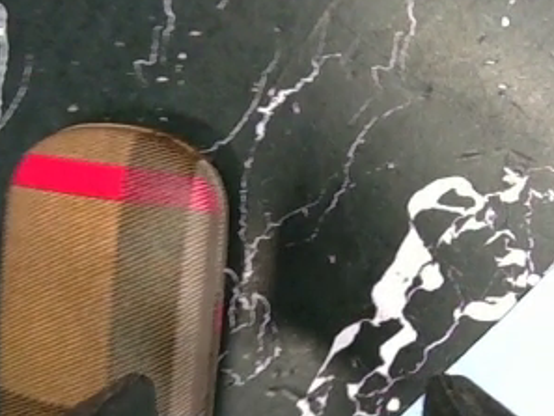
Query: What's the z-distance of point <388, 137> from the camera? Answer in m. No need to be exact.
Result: Approx. 0.22 m
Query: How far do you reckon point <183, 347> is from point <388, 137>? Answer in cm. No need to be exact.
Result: Approx. 9 cm
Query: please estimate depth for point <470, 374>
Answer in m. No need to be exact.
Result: Approx. 0.22 m
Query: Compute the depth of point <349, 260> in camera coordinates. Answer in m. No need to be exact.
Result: Approx. 0.23 m
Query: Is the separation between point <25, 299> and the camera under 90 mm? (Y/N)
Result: N
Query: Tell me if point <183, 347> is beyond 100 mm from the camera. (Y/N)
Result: Y
